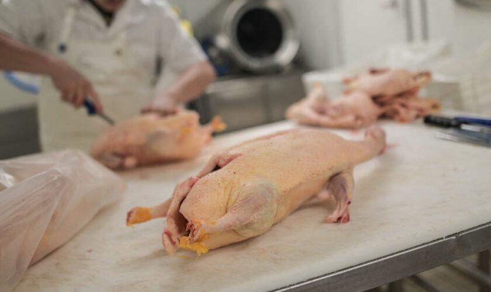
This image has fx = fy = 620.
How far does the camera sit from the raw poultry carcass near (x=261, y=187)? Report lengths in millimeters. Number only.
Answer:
1070
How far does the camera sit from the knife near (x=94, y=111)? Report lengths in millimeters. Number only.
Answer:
1657
